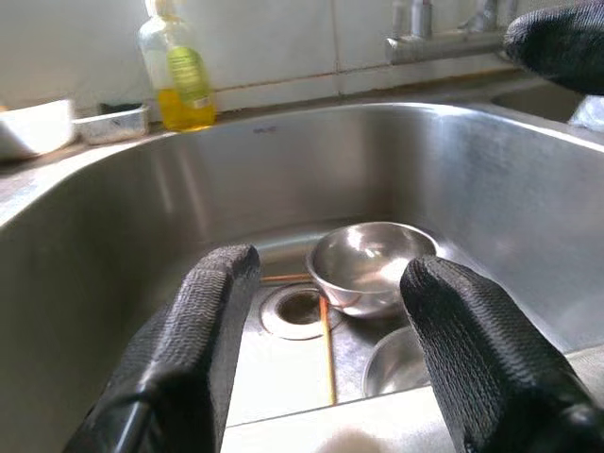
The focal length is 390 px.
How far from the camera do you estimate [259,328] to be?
1.535ft

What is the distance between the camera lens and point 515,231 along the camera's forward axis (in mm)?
382

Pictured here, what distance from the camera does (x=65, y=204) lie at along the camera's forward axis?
367 mm

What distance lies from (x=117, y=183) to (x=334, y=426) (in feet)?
1.387

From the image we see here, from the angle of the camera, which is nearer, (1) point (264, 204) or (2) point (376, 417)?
(2) point (376, 417)

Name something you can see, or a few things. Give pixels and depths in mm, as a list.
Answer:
- bowl (369, 264): 484 mm

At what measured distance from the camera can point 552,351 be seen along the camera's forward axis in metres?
0.062

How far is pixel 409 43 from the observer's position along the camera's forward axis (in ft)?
1.487

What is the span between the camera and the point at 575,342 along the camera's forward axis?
31.9cm

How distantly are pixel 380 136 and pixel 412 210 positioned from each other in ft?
0.362

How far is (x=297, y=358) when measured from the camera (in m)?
0.418

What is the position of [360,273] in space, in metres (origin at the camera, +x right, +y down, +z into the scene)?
(0.067, 0.059, 0.478)

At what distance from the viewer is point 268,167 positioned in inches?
21.47

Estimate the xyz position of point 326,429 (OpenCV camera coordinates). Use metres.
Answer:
(0.005, 0.056, 0.105)

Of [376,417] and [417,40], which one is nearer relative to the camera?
[376,417]

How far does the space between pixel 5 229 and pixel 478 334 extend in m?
0.339

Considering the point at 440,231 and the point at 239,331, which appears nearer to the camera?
the point at 239,331

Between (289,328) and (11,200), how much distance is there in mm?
306
